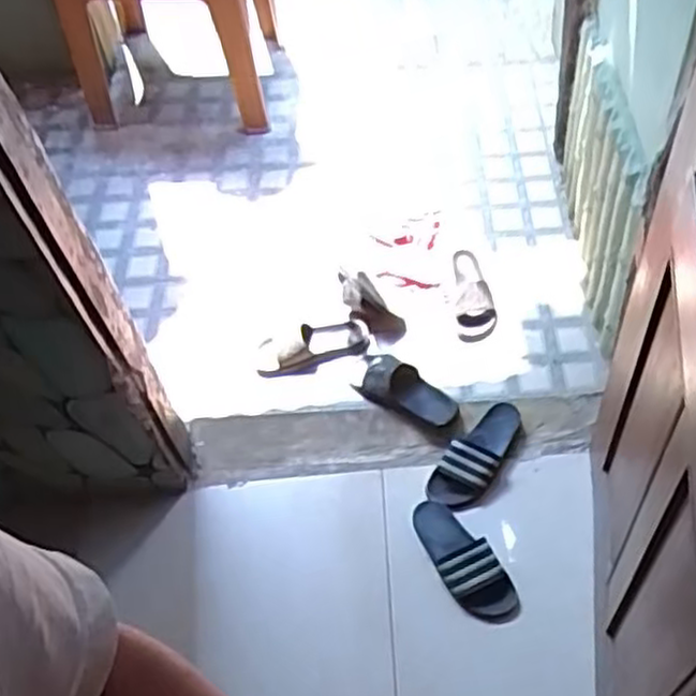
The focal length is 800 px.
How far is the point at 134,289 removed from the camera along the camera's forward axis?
196.9cm

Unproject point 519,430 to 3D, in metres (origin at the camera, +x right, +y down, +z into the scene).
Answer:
(0.356, 0.171, 1.606)

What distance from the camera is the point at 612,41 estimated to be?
162.8 cm

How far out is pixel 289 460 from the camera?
5.409 ft

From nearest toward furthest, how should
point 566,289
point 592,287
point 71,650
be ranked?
point 71,650 < point 592,287 < point 566,289

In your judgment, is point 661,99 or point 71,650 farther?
point 661,99

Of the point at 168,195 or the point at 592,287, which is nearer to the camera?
the point at 592,287

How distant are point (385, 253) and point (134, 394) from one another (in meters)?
0.78

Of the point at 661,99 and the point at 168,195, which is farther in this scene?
the point at 168,195

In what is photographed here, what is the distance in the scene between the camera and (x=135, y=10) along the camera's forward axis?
7.051ft

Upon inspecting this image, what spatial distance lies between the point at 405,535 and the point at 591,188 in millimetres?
832

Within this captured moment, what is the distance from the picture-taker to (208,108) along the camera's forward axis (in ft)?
7.63

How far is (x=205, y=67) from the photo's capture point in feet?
7.31

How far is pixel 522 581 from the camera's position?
1469 millimetres

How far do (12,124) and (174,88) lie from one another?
4.580 ft

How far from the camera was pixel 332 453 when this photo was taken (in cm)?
164.7

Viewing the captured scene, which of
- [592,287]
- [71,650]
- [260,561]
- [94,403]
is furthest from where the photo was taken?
[592,287]

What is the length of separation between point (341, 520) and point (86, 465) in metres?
0.48

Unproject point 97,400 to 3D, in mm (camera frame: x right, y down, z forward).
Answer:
(-396, 87, 1336)

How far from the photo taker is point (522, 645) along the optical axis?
139.6cm

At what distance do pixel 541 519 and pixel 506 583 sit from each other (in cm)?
16.9

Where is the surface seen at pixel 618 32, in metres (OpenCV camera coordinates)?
(0.552, -0.638, 1.595)

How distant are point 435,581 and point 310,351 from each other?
0.59 meters
